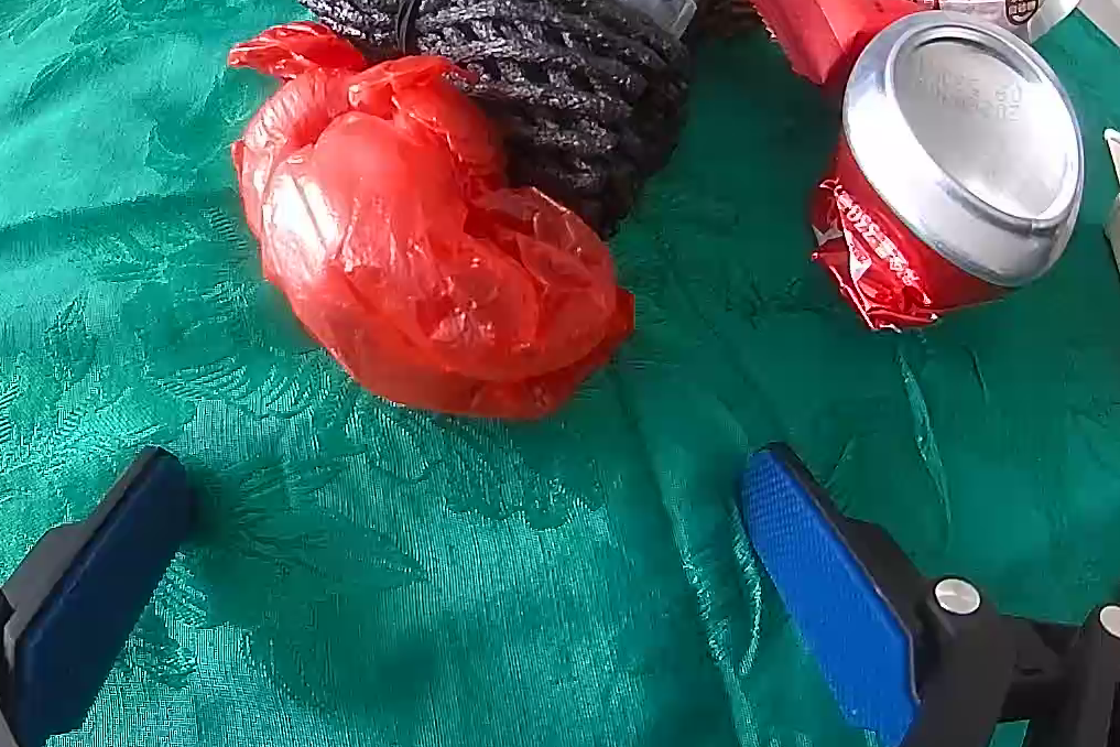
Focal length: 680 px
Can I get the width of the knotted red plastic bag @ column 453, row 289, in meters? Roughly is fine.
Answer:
0.05 meters.
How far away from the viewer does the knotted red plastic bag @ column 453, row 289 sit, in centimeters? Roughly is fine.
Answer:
10 centimeters.
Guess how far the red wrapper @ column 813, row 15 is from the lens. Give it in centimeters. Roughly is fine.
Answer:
14 centimeters.
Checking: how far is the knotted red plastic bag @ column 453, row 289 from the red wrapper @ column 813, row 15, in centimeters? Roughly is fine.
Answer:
11 centimeters.
